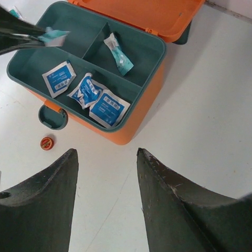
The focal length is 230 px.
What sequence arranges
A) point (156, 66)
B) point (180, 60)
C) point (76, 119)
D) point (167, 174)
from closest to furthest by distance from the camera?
point (167, 174) → point (156, 66) → point (76, 119) → point (180, 60)

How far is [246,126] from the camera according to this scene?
0.405 meters

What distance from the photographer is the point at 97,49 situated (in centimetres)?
35.8

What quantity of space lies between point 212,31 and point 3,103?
1.515ft

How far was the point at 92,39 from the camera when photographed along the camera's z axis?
366 millimetres

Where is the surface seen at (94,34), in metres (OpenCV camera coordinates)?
(-0.053, -0.150, 0.367)

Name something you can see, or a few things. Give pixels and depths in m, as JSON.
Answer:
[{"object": "teal packet", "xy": [119, 50], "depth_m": 0.344}]

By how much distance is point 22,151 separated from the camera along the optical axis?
0.442 metres

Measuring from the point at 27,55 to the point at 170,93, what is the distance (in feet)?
0.873

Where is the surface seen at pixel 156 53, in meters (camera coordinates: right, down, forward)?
(0.044, -0.108, 0.341)

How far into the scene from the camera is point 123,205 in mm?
393

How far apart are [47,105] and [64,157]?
0.223 metres

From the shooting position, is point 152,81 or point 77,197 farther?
point 77,197

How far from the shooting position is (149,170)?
106 millimetres

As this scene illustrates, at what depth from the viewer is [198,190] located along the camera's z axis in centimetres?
8.2

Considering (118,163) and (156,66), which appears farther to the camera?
(118,163)

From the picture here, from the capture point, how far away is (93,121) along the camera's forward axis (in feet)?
1.041

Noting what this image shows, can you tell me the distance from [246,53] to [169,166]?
0.258 meters
